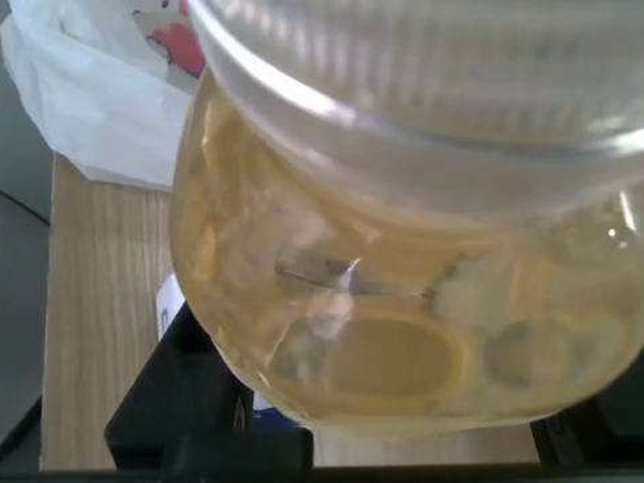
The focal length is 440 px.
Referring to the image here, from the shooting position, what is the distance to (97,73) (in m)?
0.226

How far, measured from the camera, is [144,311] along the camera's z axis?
0.878 feet

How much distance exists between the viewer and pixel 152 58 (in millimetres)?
319

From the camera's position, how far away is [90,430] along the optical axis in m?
0.234

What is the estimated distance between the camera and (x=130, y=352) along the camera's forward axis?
0.256m

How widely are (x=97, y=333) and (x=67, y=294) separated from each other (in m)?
0.028

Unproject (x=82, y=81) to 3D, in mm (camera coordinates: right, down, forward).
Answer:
(-122, -82, 228)

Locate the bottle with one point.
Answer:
[425, 242]

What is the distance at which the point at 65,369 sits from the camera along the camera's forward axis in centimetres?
24.1

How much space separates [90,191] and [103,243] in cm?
3.6

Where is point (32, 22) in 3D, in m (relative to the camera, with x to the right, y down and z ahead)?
(-0.148, -0.113, 0.229)

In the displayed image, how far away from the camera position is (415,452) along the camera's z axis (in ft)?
0.968

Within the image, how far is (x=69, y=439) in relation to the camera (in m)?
0.229

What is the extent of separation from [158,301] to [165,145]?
0.090 meters

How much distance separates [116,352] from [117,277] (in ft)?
0.147
